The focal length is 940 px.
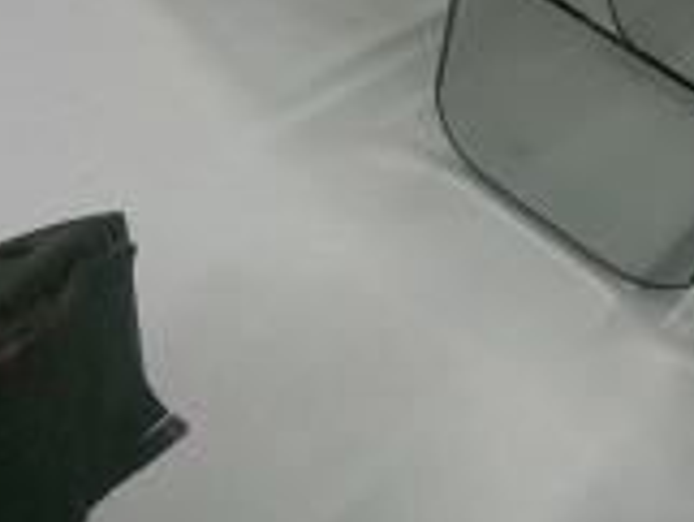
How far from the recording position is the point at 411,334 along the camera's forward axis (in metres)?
0.15

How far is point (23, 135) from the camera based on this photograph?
17.5cm

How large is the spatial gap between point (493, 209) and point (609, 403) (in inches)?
1.73

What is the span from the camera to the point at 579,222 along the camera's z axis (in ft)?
0.54

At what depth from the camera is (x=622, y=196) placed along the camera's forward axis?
6.05 inches

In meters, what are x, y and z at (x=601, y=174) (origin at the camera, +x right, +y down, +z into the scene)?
(0.043, -0.015, 0.154)

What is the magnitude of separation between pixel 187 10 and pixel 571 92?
0.09m

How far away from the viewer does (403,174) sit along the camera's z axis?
178mm

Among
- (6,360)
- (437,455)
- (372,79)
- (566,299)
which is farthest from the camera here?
(372,79)

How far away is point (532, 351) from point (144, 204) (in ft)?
0.23

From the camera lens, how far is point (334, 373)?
0.490ft

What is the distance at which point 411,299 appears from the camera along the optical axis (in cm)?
15.9

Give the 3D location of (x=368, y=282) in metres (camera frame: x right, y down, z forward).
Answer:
(0.004, 0.004, 0.161)

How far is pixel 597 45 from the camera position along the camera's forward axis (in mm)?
139

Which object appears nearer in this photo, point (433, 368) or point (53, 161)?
point (433, 368)

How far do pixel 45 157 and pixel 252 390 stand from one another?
0.06 metres

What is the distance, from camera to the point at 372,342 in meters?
0.15

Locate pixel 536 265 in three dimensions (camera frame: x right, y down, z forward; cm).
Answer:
(3.4, 0.1, 16.6)

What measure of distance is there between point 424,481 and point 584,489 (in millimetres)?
24

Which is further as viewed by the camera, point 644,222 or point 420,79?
point 420,79

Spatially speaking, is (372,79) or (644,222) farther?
(372,79)

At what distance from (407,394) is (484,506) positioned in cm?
2.1

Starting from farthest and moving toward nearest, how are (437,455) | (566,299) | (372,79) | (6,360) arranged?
(372,79) → (566,299) → (437,455) → (6,360)
